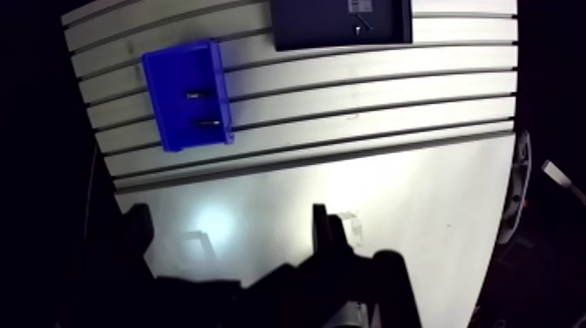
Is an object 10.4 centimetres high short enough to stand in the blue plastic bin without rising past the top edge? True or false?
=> false
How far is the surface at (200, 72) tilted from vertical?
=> 88°
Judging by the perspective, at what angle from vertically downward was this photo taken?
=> 24°
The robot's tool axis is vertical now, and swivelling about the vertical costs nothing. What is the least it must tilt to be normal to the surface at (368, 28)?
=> 2°
